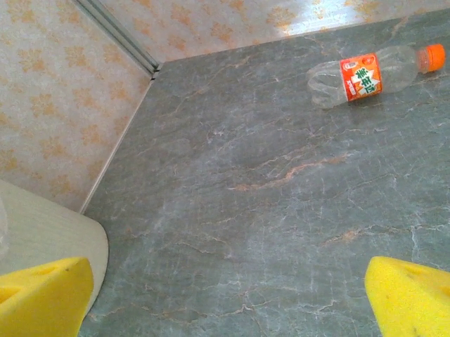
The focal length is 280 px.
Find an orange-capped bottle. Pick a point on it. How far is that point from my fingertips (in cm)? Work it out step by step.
Where the fingertips would meet: pixel (228, 269), depth ≈ 9.3 cm
Orange-capped bottle: pixel (336, 82), depth ≈ 35.0 cm
Ahead = object depth - fingertip depth = 35.0 - 9.3 = 25.7 cm
Right of the fingertips ≈ 13.8 cm
Down from the fingertips ≈ -14.2 cm
Distance = √(ahead² + right² + down²) = √(25.7² + 13.8² + (-14.2)²) = 32.4 cm
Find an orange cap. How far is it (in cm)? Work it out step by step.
Location: (434, 50)
Opposite edges: (435, 44), (436, 69)
Size in pixels = √((436 - 435)² + (69 - 44)²) = 25 px
Physical size ≈ 2.9 cm
Distance = focal length · physical size / size in pixels = 280 · 2.9 / 25 = 32.5 cm
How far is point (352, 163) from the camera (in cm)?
34.4
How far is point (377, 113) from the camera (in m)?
0.357
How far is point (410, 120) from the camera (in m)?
0.332
